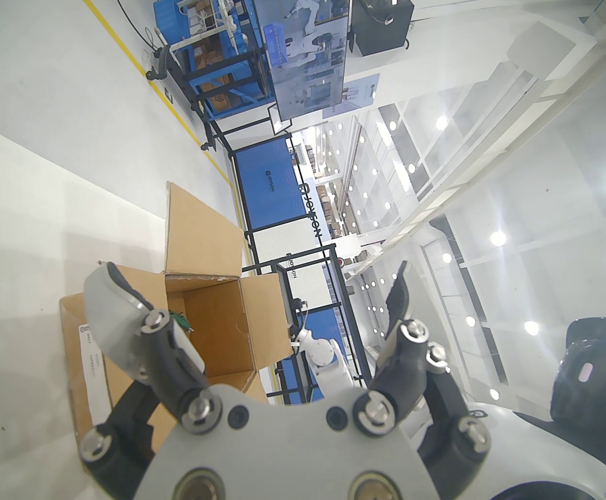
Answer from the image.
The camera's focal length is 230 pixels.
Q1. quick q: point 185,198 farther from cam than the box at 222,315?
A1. no

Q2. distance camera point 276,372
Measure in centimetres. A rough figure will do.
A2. Point 276,372 sits about 297 cm away.

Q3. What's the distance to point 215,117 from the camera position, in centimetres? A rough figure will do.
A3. Close to 288 cm.

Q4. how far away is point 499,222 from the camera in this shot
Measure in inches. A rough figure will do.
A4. It's 165 in away.

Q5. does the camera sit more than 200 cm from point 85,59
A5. no

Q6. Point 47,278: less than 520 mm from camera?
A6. yes

